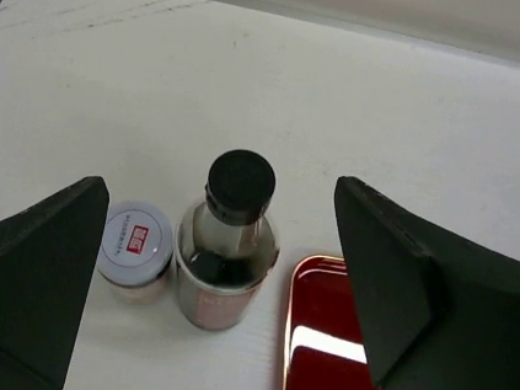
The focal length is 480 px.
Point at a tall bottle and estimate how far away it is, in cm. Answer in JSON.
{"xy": [225, 238], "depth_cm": 24.1}
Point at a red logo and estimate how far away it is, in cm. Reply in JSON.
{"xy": [135, 245], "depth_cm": 35.3}
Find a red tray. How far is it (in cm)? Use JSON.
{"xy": [330, 386], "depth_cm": 39.9}
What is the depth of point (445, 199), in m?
0.502
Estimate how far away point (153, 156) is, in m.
0.496
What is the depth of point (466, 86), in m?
0.585
